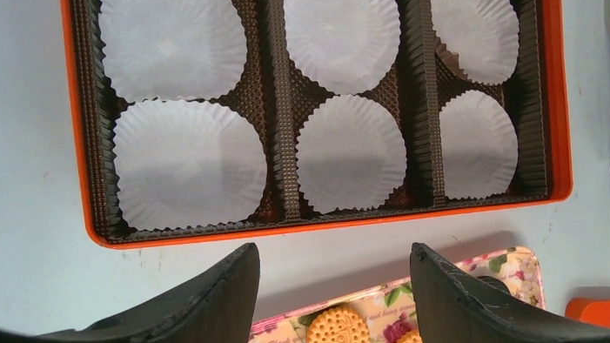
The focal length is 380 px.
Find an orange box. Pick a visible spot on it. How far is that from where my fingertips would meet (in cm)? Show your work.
Where the fingertips would meet: at (334, 251), depth ≈ 14.9 cm
Orange box: at (332, 225), depth ≈ 22.2 cm
Forward = object depth - fingertip depth = 22.2 - 14.9 = 7.3 cm
Right of the fingertips ≈ -0.1 cm
Down from the fingertips ≈ -0.7 cm
Straight-line distance = sqrt(forward^2 + right^2 + down^2) = sqrt(7.3^2 + (-0.1)^2 + (-0.7)^2) = 7.3 cm
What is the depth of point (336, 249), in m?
0.286
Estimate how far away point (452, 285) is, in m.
0.098
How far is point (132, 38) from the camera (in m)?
0.230
